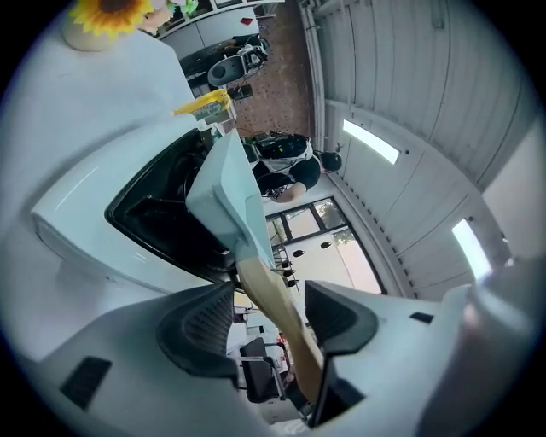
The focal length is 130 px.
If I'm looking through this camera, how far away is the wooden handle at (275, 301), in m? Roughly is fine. Approximately 0.08 m
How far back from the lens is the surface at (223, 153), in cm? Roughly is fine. Approximately 11 cm
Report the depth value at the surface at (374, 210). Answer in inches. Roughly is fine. Approximately 92 in
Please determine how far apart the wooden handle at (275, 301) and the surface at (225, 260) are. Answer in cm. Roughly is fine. Approximately 10 cm
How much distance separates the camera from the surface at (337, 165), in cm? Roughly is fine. Approximately 101 cm
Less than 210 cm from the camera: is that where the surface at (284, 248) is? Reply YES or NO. NO
